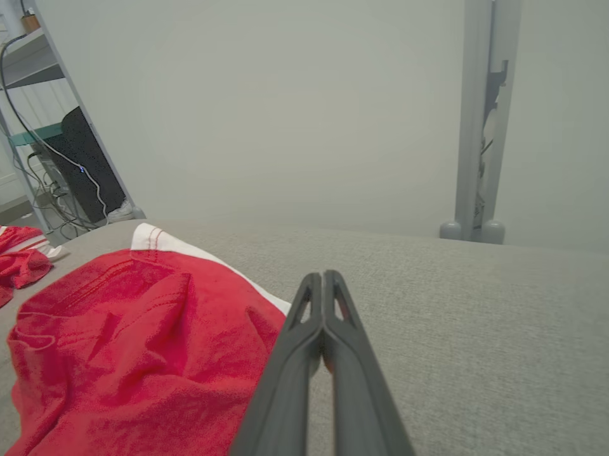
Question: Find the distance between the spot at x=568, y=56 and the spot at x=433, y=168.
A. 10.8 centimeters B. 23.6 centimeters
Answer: B

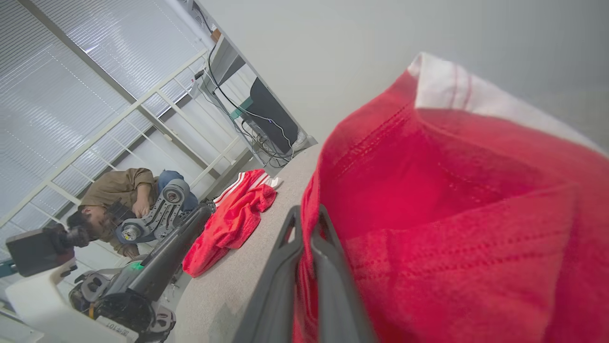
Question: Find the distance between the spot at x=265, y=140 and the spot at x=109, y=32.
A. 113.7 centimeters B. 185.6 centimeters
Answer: B

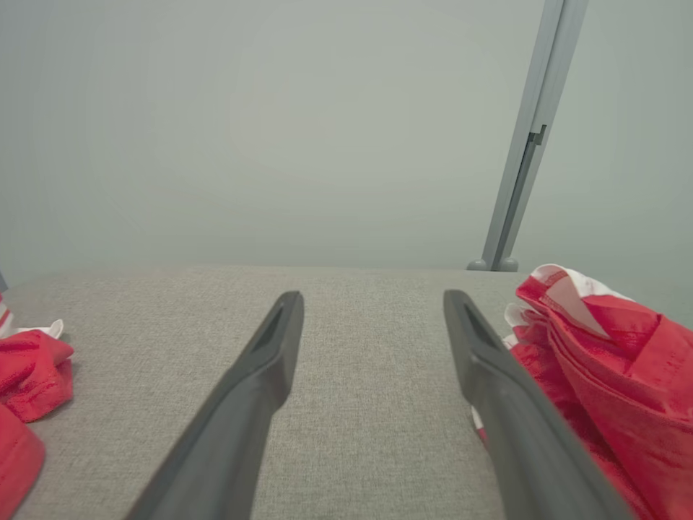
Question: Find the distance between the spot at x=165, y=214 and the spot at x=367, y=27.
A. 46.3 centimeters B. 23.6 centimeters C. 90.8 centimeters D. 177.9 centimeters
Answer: A

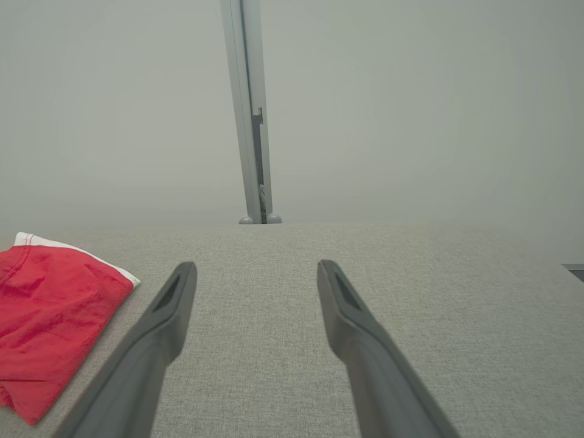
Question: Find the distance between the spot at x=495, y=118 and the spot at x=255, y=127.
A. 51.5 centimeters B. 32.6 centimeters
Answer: A

